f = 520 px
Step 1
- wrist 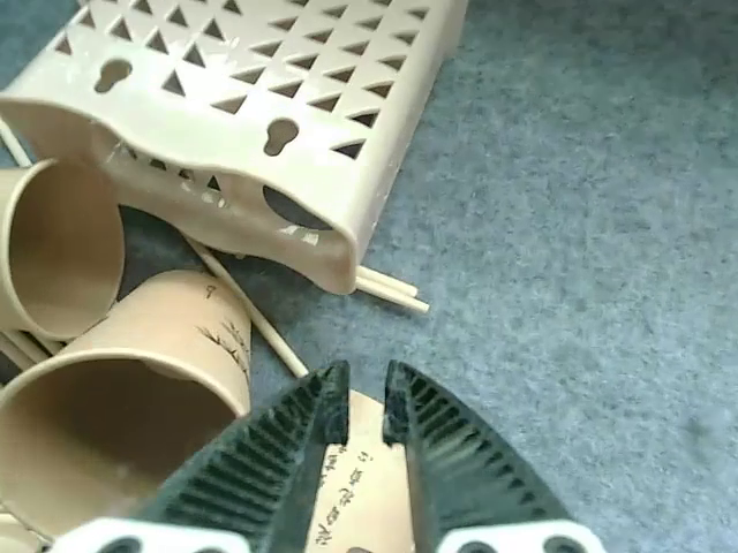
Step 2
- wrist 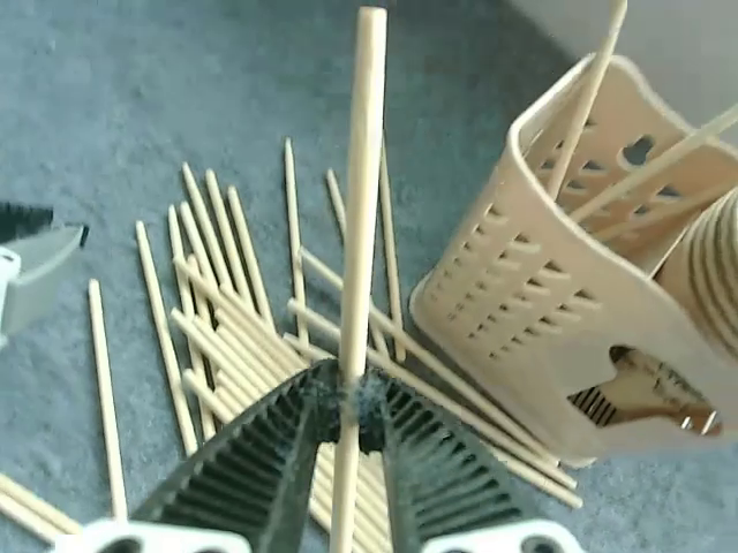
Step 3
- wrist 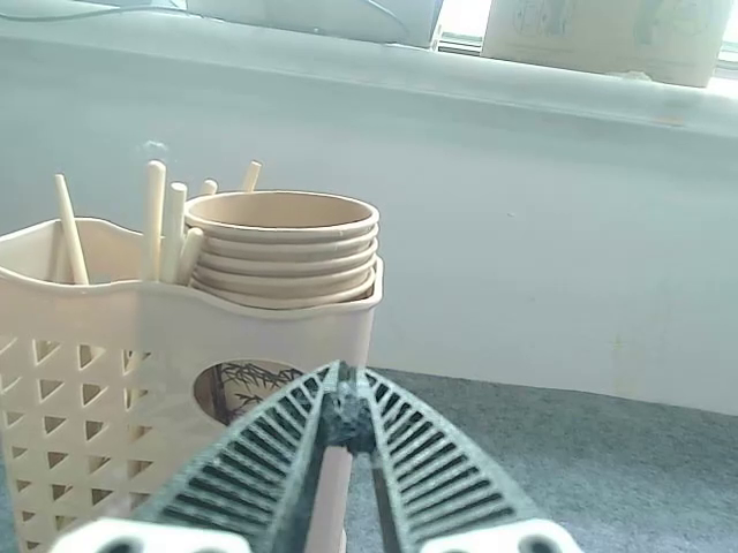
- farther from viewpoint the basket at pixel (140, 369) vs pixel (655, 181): pixel (655, 181)
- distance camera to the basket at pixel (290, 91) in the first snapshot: 8 inches
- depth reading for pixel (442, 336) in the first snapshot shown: 10 inches
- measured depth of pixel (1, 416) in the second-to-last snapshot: 10 inches
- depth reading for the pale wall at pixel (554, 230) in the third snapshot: 17 inches
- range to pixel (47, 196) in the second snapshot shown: 12 inches
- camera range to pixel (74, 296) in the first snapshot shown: 9 inches
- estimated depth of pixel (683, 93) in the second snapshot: 16 inches
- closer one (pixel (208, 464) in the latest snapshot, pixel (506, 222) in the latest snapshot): pixel (208, 464) in the latest snapshot
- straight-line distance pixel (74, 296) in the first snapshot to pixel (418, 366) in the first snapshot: 6 inches
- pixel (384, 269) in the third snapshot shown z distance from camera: 18 inches
